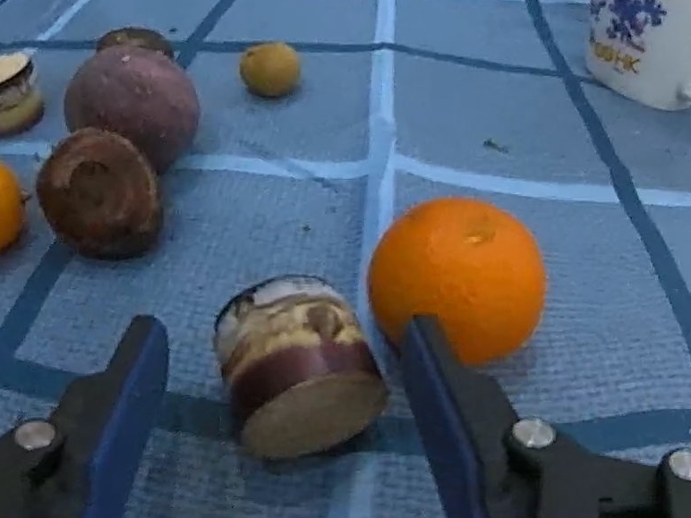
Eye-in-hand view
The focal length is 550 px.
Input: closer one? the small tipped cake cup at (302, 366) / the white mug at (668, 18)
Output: I'd say the small tipped cake cup.
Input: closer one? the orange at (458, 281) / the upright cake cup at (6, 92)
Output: I'd say the orange.
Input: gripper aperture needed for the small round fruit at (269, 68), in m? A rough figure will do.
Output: 0.03 m, roughly.
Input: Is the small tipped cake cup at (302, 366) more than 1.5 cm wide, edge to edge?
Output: yes
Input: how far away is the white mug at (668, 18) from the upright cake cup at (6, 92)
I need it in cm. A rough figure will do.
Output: They're about 32 cm apart.
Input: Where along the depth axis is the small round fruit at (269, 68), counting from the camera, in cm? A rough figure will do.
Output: Roughly 24 cm.
